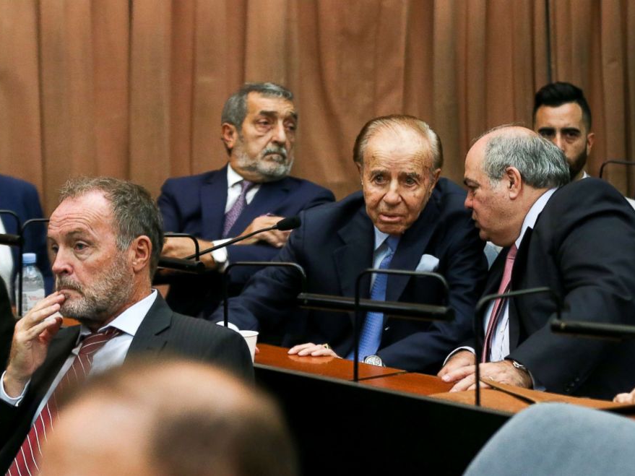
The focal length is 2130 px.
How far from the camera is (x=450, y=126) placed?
986 cm

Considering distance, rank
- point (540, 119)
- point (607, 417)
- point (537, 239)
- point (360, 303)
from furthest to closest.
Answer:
1. point (540, 119)
2. point (537, 239)
3. point (360, 303)
4. point (607, 417)

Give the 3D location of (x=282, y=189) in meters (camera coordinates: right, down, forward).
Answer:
(-0.14, -0.20, 8.71)

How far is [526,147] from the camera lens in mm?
6665

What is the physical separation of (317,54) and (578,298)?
15.3 ft

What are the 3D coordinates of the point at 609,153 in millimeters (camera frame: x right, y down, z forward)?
(1336, -387, 9783)

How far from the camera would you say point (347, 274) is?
275 inches

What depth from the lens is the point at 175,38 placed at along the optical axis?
9.73 meters

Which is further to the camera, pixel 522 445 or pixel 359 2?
pixel 359 2

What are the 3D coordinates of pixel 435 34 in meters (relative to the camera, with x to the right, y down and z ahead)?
(0.54, -0.94, 9.83)

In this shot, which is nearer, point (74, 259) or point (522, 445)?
point (522, 445)

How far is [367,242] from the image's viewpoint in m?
7.08

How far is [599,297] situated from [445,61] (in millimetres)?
4542

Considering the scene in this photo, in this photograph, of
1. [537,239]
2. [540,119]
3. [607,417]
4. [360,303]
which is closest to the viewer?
[607,417]

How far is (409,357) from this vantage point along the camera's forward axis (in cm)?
639

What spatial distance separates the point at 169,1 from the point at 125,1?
197 mm

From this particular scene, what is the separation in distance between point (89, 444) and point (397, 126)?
5533 mm

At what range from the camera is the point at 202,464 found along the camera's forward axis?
1659mm

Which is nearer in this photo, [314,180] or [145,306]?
[145,306]

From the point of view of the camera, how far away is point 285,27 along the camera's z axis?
9.73 m

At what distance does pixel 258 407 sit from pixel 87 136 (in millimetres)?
7835

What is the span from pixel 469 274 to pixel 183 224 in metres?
2.19

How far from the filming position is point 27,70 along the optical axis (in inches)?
366
